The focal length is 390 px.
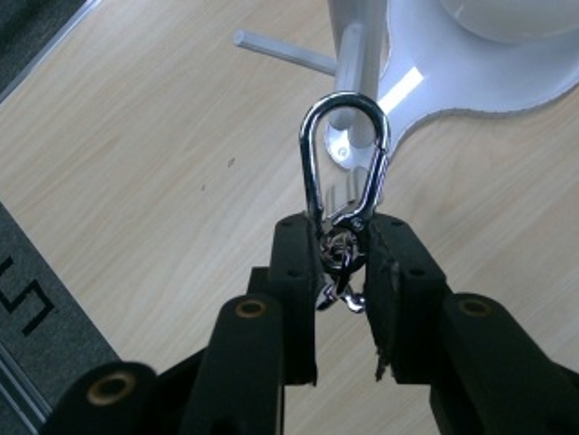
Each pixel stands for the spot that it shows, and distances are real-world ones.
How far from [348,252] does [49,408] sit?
1.228 metres

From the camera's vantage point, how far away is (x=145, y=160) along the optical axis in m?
0.357

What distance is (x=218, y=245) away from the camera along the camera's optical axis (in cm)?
34.0

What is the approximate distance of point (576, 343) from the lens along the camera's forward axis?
0.927 feet

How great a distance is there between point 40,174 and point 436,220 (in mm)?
358

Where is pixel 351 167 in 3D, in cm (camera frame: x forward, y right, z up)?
(31.1, 5.0, 3.9)

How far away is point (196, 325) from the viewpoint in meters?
0.338

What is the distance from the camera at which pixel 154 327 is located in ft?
1.133

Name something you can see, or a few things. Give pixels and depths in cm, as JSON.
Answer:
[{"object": "side peg", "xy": [286, 51], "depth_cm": 17.7}, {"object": "carabiner", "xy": [342, 164], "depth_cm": 31.2}]

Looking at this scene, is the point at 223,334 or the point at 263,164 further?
the point at 263,164

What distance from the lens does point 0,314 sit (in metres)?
1.084

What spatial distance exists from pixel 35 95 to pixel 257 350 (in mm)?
420

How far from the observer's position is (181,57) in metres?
0.357

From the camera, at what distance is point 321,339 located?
12.52 inches

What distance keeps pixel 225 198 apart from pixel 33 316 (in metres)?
0.994

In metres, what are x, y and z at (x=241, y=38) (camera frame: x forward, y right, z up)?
(0.171, -0.021, 0.077)

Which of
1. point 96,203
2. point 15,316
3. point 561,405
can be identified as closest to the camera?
point 561,405

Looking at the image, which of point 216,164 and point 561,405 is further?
point 216,164
